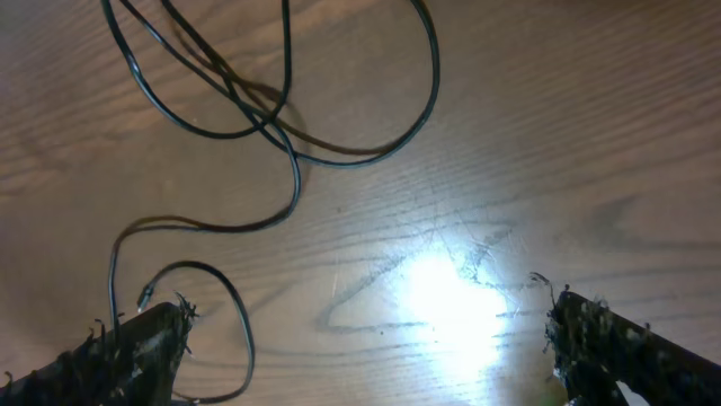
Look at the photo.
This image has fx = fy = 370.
(1) camera to the surface at (599, 211) distance pls
Use m. Round it.
Solution: 0.24 m
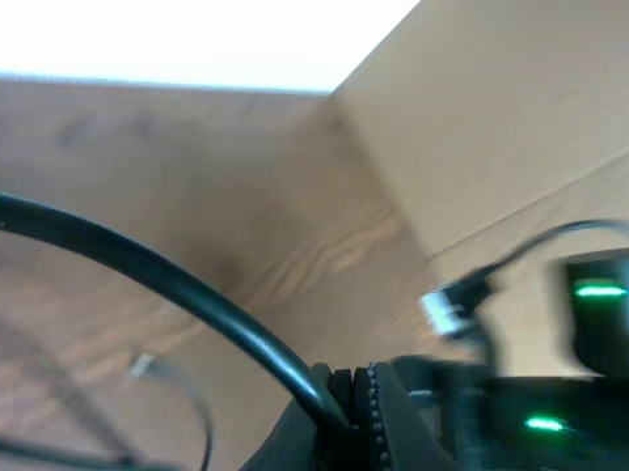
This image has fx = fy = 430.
(2) camera to the surface at (362, 97) distance pls
Use m. Round it.
Solution: 0.86 m
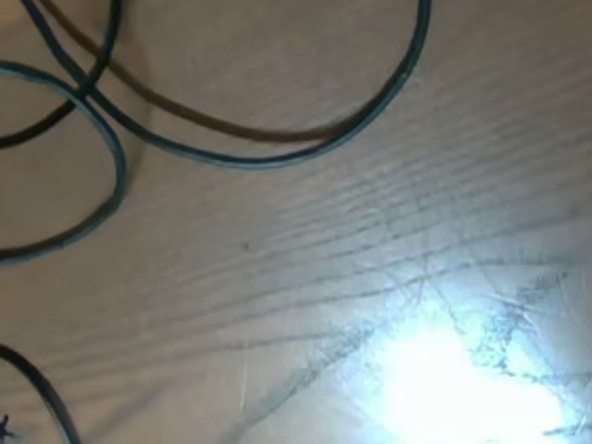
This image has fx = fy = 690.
(3) camera to the surface at (279, 108) distance pls
Use m. Round it.
Solution: 0.28 m
